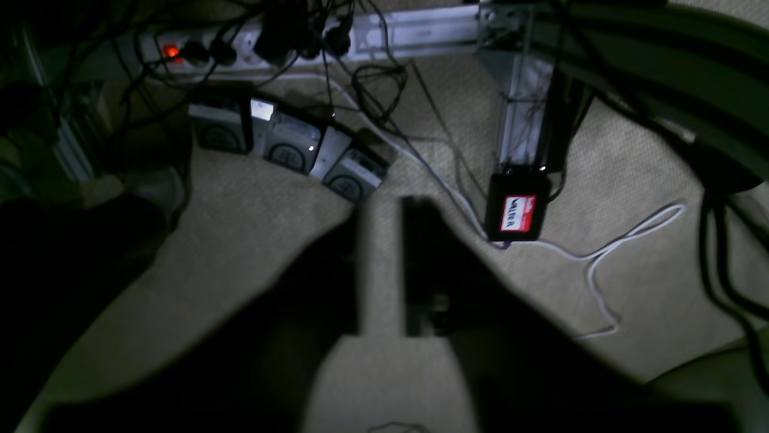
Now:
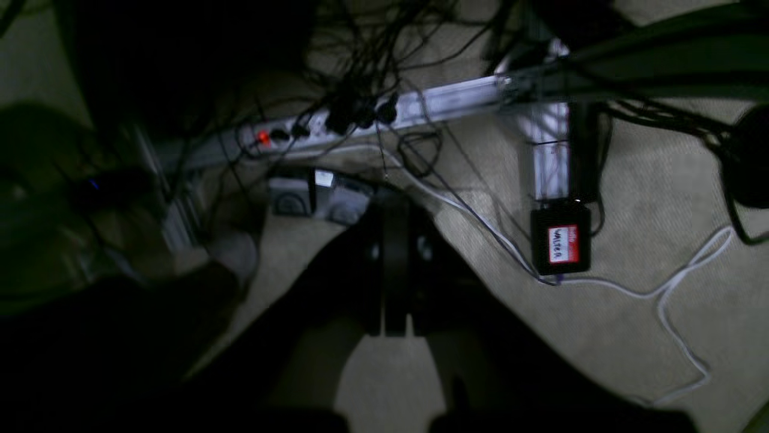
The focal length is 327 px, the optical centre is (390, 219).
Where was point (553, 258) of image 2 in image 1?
[504, 227]
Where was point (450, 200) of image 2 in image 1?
[407, 150]
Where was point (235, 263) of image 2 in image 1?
[158, 197]
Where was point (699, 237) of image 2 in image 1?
[647, 210]
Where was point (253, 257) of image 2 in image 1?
[180, 191]
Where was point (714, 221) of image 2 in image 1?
[667, 197]
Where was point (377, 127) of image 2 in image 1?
[324, 60]
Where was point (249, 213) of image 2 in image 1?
[169, 141]
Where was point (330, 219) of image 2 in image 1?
[269, 158]
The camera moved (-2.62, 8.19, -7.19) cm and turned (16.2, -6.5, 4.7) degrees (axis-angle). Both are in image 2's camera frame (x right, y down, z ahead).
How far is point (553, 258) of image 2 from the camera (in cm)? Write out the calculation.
In image 1: (504, 227)
Lens distortion: small
With the camera's turn undone = (504, 227) rotated by (-16.2, 6.5, -4.7) degrees = (558, 313)
Disparity in y = 313 - 258 = 55 px
Pixels from centre = 313 - 219 = 94 px
Depth = (focal length * move down - pixels from centre * move ahead) / disparity = (327 * 8.19 - 94 * (-7.19)) / 55 = (2678.13 - (-675.86)) / 55 = 3353.99 / 55 = 61.0 cm
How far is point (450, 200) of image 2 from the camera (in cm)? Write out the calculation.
In image 1: (407, 150)
Lens distortion: small
With the camera's turn undone = (407, 150) rotated by (-16.2, 6.5, -4.7) degrees = (442, 241)
Disparity in y = 241 - 200 = 41 px
Pixels from centre = 241 - 219 = 22 px
Depth = (focal length * move down - pixels from centre * move ahead) / disparity = (327 * 8.19 - 22 * (-7.19)) / 41 = (2678.13 - (-158.18)) / 41 = 2836.31 / 41 = 69.2 cm
